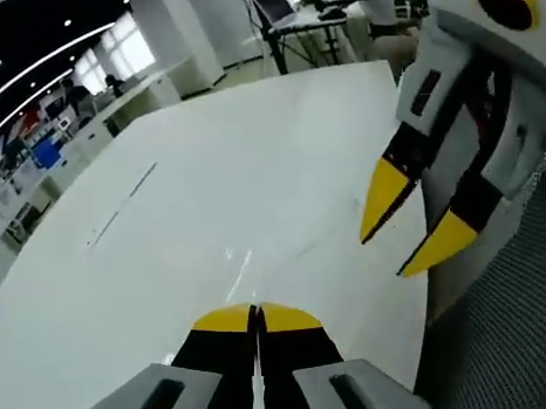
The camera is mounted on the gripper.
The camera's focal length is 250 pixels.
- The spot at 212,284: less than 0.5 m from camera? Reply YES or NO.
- YES
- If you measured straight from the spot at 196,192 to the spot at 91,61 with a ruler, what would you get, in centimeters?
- The distance is about 689.0 cm.
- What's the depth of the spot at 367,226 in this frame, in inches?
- Approximately 5.2 in.
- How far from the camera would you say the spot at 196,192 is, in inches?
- 16.9 in from the camera.
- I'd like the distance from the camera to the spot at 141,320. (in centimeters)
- About 26.9 cm.
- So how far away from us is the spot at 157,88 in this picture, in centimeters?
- 275.9 cm, roughly.
